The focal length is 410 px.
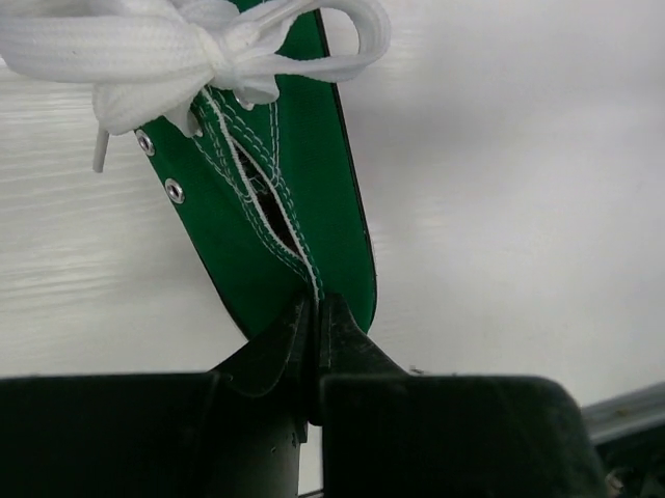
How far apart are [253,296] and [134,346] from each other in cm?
8.8

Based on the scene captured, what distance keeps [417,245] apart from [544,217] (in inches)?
3.45

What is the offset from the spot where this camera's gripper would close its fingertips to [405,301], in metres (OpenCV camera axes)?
(0.046, 0.011, 0.085)

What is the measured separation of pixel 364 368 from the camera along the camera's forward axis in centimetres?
7.8

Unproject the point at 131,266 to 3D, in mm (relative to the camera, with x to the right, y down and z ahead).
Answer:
(-92, 5, 183)

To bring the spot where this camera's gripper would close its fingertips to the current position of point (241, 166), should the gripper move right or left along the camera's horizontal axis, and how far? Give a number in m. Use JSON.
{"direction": "left", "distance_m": 0.023}

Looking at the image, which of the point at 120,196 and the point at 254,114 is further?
the point at 120,196

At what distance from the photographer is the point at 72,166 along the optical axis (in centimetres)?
16.4

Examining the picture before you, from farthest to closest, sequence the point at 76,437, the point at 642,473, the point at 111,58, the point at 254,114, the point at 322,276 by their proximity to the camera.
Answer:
the point at 642,473 → the point at 322,276 → the point at 254,114 → the point at 111,58 → the point at 76,437

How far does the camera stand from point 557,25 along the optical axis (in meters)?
0.211

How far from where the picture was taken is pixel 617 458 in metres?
0.347

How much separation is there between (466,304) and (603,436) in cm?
20.4

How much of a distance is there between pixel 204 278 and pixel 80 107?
87mm

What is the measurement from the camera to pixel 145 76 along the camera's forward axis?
9.4 cm

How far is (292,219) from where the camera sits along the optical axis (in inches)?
5.16

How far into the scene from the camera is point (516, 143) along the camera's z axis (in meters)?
0.225

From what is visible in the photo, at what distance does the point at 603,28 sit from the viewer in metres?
0.219

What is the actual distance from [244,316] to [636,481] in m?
0.413

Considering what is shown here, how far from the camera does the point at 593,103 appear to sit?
0.233 m

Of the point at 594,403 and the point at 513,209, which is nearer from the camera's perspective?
the point at 513,209

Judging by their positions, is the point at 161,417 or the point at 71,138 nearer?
the point at 161,417

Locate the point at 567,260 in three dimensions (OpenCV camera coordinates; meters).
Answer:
(0.152, 0.004, 0.264)

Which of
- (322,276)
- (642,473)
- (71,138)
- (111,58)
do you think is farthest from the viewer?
(642,473)

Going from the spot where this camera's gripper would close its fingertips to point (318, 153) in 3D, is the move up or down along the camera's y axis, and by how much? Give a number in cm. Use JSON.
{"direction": "up", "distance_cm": 4.9}

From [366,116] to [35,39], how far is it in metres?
0.135

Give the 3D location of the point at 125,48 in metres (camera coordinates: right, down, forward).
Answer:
(-0.047, -0.046, 0.090)

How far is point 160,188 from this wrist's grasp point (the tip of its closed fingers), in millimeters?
88
